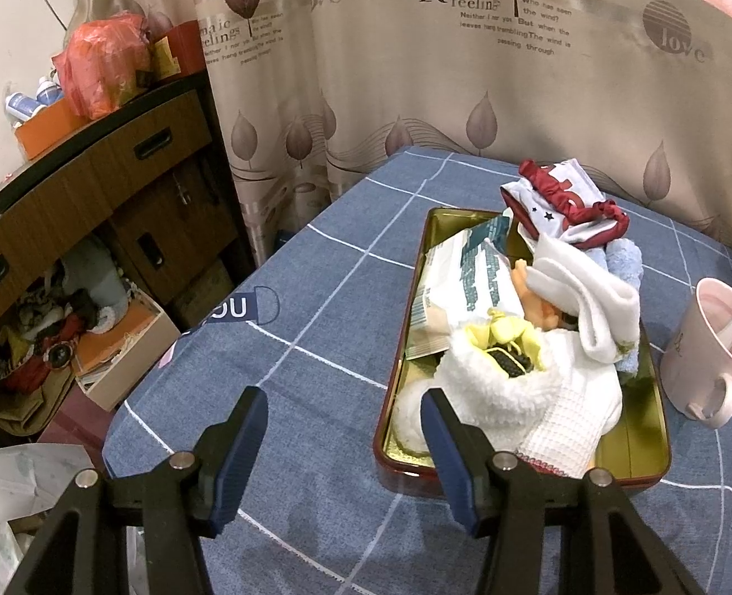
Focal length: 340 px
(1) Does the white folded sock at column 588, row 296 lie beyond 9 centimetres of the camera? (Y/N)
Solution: Y.
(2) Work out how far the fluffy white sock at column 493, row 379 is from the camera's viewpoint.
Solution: 13.6 centimetres.
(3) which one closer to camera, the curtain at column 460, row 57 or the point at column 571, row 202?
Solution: The point at column 571, row 202.
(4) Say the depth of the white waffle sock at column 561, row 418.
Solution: 15.4 centimetres.
